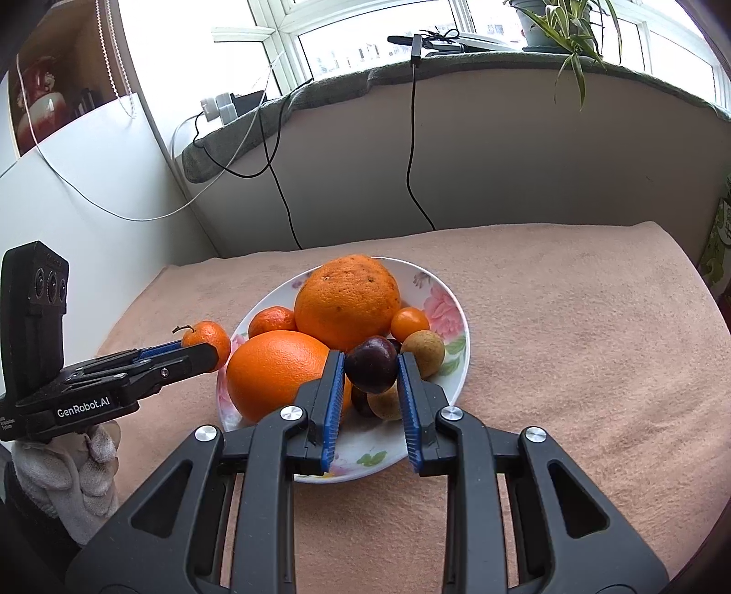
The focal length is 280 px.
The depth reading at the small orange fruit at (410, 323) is 16.5 cm.
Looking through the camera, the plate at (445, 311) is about 17.6 cm away.
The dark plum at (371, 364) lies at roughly 10.8 cm from the camera.
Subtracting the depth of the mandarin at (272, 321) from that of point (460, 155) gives 15.8 cm.
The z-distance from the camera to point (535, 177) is 33.2 cm.
